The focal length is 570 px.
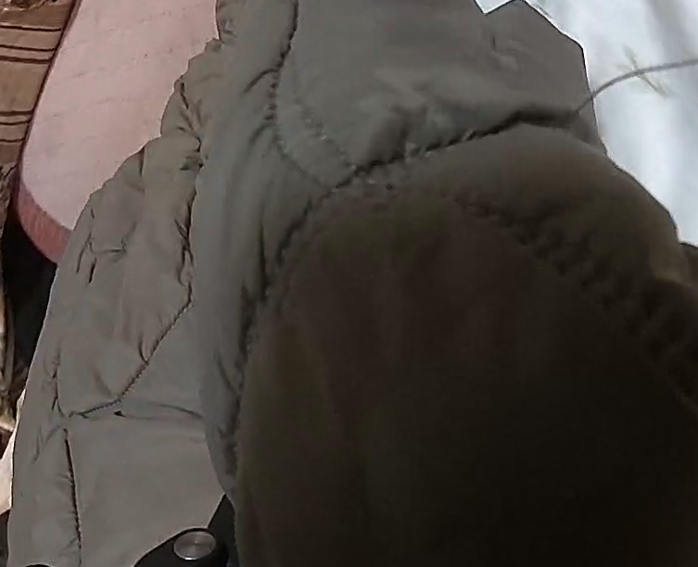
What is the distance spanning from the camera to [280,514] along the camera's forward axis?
0.07m

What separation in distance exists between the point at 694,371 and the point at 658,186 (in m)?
0.11

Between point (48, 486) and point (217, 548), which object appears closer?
point (217, 548)

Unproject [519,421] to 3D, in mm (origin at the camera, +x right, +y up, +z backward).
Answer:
(18, -15, -59)

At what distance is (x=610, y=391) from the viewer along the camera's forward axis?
0.06 metres

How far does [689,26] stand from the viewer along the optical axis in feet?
0.48

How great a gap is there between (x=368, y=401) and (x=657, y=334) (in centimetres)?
3.4

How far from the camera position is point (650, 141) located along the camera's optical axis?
0.506 ft

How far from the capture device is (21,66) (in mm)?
500

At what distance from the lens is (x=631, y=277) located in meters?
0.06

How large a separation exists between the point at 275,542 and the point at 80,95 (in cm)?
57.1

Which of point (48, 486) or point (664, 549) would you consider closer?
point (664, 549)

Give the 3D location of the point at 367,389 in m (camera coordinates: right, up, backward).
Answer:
(0.002, -0.012, -0.066)

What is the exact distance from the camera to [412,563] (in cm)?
5.8

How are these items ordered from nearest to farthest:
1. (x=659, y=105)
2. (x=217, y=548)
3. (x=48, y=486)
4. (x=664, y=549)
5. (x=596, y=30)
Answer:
(x=664, y=549), (x=217, y=548), (x=659, y=105), (x=596, y=30), (x=48, y=486)

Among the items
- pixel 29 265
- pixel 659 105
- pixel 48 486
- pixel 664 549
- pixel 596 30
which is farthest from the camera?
pixel 29 265

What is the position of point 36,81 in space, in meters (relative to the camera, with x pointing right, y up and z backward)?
(-0.347, 0.216, -0.528)

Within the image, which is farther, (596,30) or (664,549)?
(596,30)

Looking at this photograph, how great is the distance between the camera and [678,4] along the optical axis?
5.91 inches

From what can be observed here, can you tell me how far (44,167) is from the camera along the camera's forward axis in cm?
56.9

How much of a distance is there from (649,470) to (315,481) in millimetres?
39
